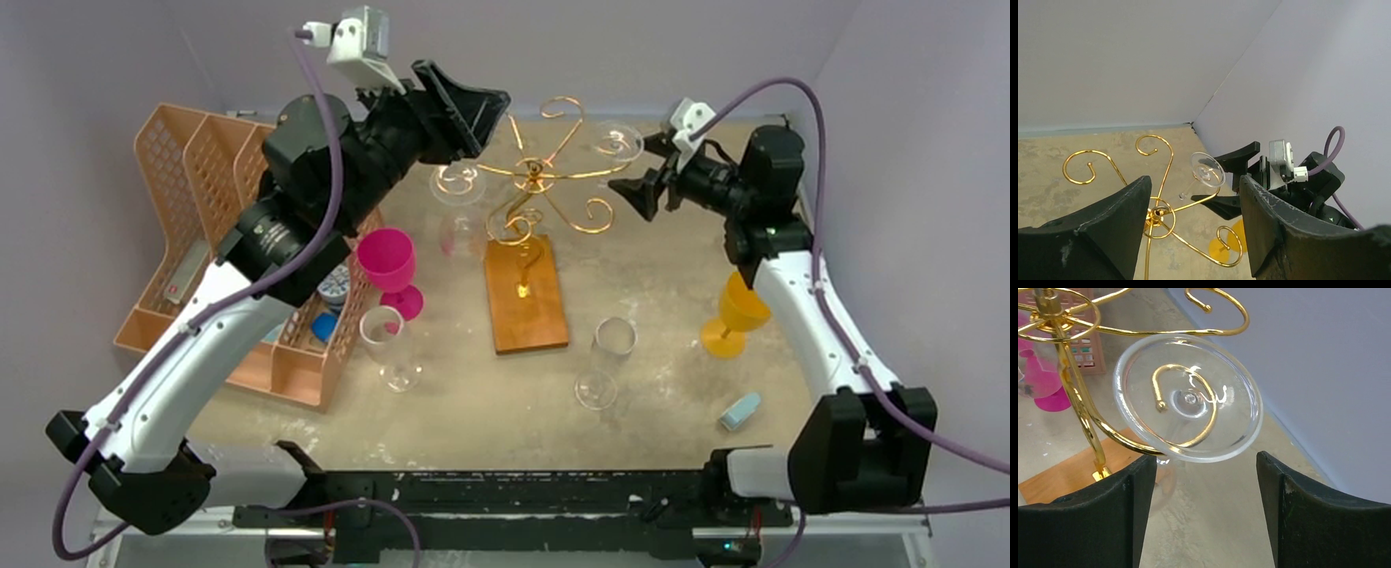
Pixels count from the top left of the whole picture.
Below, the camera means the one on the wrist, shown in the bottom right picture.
From the camera, how far is point [1033, 465]? (in centimetres) Say it as you would aloud.
Answer:
Thirty-nine centimetres.
Next, the distance between point [1115, 448] and point [1075, 298]. (in centimetres) Say it as you would aloud.
Answer:
Twenty-six centimetres.
What depth does the camera see point [1184, 503] at? (in centimetres) Say it as you would aloud.
Answer:
Forty-two centimetres.
How far is point [1361, 412] from point [1184, 503]? (in centimetres) Say it as you would aloud.
Answer:
Thirty-eight centimetres.
Estimate the real-world distance between point [1033, 465] and point [1278, 537]. (in centimetres) Say it as you would aloud.
Answer:
Forty-four centimetres.
How far from the camera would you say point [1098, 385] is? (in centimetres) Say it as you would aloud.
Answer:
Fifty centimetres.
I want the one farther from the camera, point [1278, 537] or point [1075, 298].
Answer:
Point [1075, 298].
